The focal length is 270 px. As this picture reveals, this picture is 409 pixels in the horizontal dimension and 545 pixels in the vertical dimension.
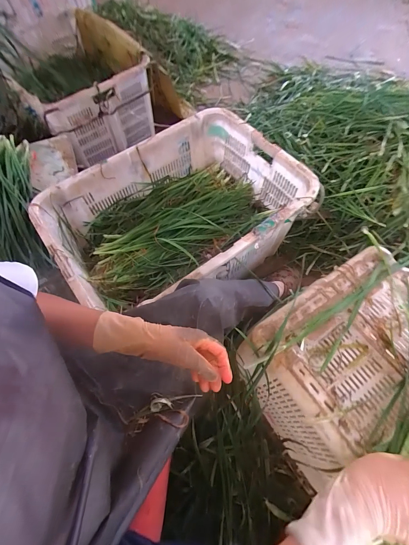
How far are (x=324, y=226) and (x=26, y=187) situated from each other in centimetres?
100.0

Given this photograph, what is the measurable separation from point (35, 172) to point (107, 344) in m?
0.742

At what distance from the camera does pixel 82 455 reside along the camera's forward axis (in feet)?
1.089

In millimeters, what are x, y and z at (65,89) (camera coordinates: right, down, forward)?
(-585, -771, 1134)

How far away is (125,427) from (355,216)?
37.47 inches

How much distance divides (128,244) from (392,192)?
0.882 metres

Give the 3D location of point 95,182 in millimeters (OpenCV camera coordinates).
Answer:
(-314, -259, 772)

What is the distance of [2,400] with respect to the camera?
0.800ft

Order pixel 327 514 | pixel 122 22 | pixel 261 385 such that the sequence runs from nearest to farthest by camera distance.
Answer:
pixel 327 514 < pixel 261 385 < pixel 122 22

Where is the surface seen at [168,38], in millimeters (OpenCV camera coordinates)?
(-192, -1256, 1440)

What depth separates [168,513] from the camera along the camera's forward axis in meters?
0.670

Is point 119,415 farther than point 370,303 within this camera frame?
No

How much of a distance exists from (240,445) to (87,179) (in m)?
0.823

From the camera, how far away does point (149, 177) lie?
2.947 ft

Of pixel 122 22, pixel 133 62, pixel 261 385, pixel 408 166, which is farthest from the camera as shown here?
pixel 122 22

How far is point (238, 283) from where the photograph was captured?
2.034 ft

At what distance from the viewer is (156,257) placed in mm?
774

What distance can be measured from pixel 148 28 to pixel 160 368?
174.2cm

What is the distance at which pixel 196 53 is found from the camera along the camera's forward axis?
145.9 centimetres

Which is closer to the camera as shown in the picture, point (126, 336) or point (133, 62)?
point (126, 336)

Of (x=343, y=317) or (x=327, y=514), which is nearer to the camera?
(x=327, y=514)

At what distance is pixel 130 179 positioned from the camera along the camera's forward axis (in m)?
0.837

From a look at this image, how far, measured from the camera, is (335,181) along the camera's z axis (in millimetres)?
992
